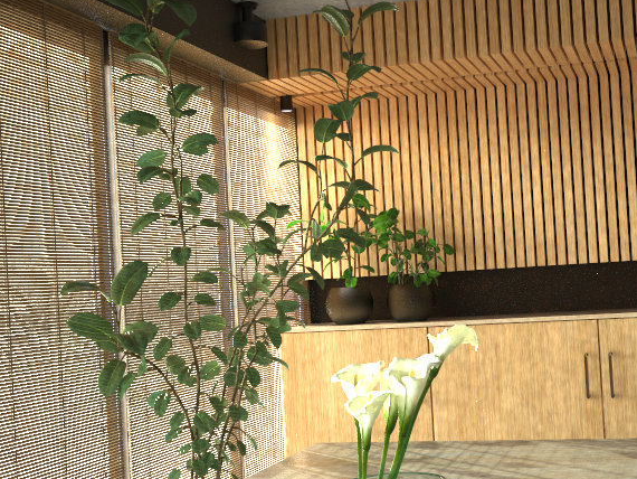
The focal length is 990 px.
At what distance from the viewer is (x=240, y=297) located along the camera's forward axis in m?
6.75

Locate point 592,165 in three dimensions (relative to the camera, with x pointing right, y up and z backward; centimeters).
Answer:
(215, 59, -763)

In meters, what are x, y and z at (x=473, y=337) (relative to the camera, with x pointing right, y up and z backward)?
(0.32, -0.20, -2.02)

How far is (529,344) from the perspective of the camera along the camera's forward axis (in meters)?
6.97

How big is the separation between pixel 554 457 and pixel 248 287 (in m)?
3.08

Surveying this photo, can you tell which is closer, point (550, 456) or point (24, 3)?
point (550, 456)

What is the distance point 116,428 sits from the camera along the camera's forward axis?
5.47 m

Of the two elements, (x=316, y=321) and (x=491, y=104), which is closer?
(x=491, y=104)

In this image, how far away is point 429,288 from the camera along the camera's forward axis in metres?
7.52

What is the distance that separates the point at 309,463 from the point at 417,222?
4.49 m

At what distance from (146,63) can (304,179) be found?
265 cm

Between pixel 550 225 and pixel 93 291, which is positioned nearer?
pixel 93 291

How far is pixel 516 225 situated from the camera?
7.63 metres

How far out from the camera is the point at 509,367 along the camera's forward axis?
7.02m

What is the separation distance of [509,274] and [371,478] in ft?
19.6

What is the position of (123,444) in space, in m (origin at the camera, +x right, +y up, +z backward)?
(-1.07, -1.13, -5.56)

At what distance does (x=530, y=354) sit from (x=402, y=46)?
234 cm

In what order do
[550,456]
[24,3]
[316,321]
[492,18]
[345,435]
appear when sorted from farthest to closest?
[316,321]
[345,435]
[492,18]
[24,3]
[550,456]

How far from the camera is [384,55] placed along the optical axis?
6.88 meters

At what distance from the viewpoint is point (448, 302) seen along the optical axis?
800 centimetres

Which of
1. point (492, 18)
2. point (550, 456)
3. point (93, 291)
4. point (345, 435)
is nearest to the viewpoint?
point (550, 456)

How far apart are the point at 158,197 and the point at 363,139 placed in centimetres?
291

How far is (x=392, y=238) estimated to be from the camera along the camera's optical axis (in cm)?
748
